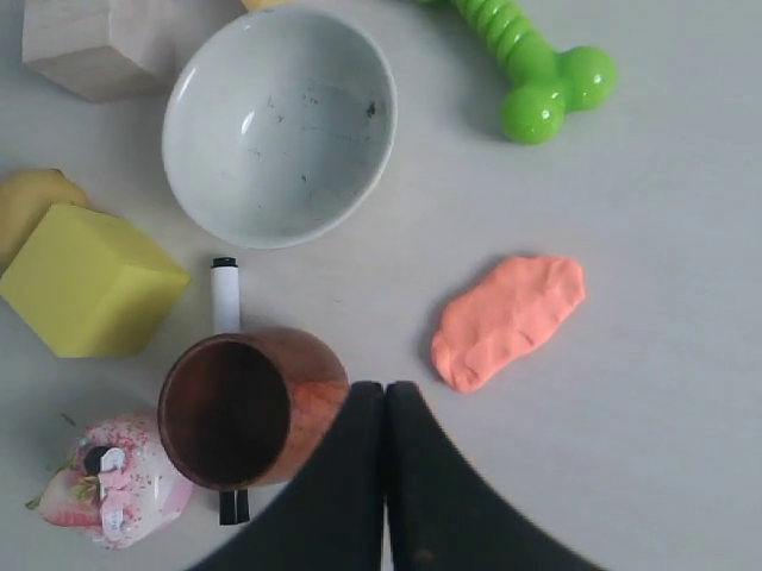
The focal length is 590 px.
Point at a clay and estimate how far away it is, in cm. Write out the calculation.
Location: (501, 320)
Endpoints: (437, 369), (574, 262)
Size in pixels = √((574 - 437)² + (369 - 262)²) = 174 px
True size ≈ 8.6 cm
Depth = focal length · true size / size in pixels = 590 · 8.6 / 174 = 29.2 cm
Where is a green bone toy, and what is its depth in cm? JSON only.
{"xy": [554, 83], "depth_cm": 28.7}
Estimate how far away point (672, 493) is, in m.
0.270
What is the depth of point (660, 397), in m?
0.276
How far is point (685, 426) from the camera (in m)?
0.272
